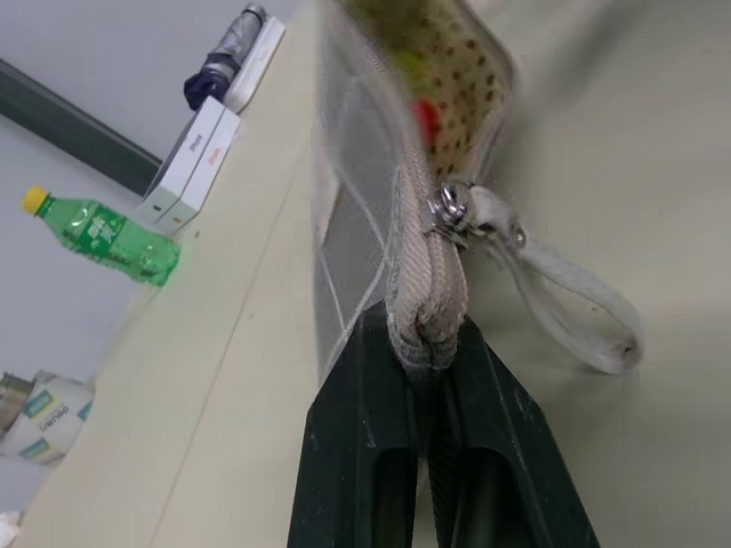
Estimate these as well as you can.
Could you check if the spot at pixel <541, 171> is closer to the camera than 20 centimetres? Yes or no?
Yes.
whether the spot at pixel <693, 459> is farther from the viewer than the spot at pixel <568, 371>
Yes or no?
No.
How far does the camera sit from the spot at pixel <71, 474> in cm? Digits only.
41.9
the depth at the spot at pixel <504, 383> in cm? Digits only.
6.7
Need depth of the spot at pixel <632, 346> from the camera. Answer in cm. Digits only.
10.5
